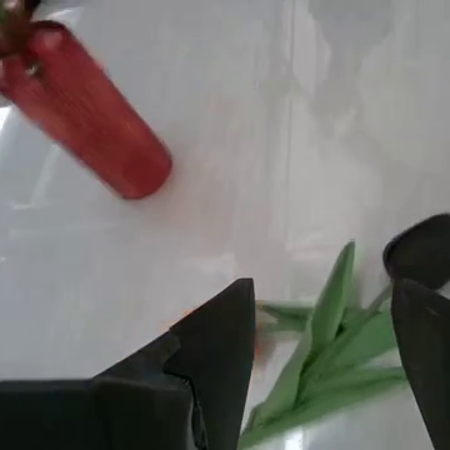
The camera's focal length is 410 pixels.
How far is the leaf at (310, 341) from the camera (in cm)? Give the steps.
Physical size ≈ 9.3 cm
Opposite edges: (267, 420), (353, 266)
Apparent size = sqrt((353 - 267)^2 + (420 - 266)^2) = 176 px
Distance = focal length * physical size / apparent size = 410 * 9.3 / 176 = 21.7 cm
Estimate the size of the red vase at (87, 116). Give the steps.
Physical size ≈ 11.6 cm
Opposite edges: (22, 51), (158, 187)
Apparent size = sqrt((158 - 22)^2 + (187 - 51)^2) = 192 px
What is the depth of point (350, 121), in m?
0.28
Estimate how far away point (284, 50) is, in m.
0.34
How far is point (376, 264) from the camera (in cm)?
23.2
